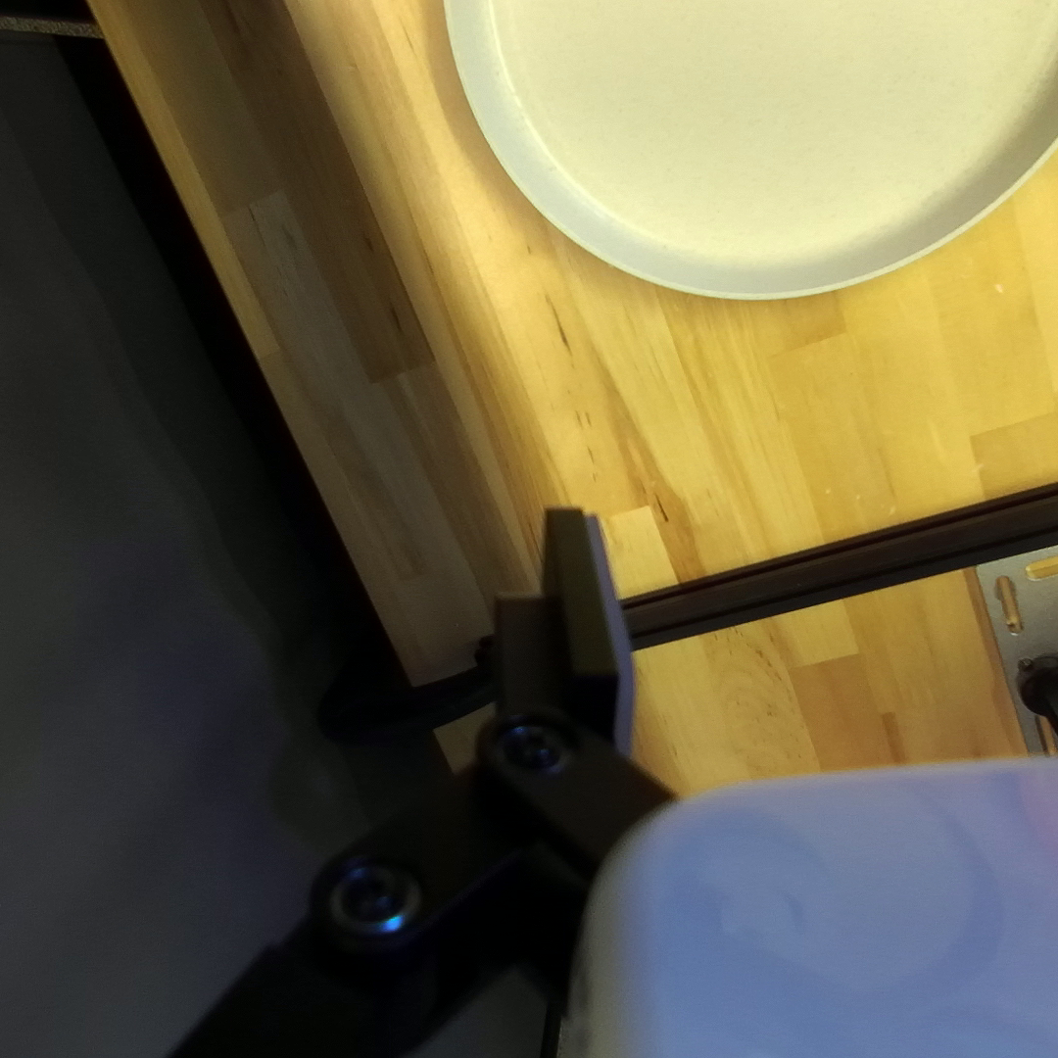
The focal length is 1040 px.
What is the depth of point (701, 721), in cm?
53.1
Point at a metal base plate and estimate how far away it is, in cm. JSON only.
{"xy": [1013, 629], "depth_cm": 47.7}
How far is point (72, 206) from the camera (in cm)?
58.7
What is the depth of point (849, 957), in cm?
6.5
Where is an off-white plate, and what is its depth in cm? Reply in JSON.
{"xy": [777, 136], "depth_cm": 41.5}
